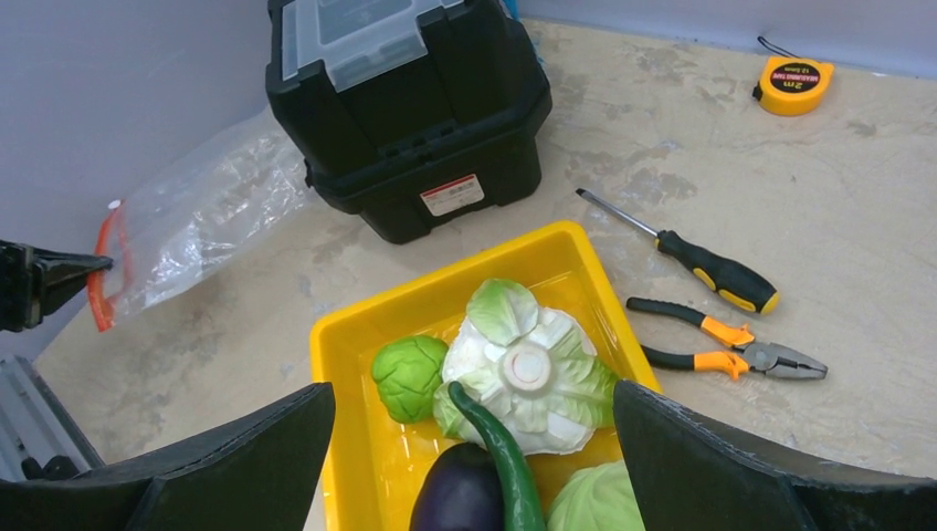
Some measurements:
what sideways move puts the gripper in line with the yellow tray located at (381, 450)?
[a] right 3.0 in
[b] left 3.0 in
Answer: [b]
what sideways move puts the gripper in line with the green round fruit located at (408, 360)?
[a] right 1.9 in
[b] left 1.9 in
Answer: [b]
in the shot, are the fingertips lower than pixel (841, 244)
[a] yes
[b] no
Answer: [a]
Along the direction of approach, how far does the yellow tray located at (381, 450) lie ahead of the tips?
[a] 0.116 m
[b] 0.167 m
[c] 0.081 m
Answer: [a]
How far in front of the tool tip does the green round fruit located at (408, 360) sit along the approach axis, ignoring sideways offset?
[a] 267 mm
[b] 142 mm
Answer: [b]
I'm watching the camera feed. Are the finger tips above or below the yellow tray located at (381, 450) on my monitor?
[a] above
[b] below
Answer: [a]
